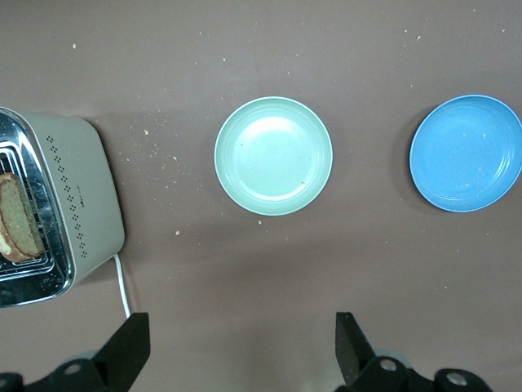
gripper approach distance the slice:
7.9 inches.
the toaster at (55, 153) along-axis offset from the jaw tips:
9.7 inches.
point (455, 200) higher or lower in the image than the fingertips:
Higher.
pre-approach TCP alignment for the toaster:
Left: 10.1 inches and up: 4.0 inches.
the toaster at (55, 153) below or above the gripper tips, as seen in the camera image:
Above.
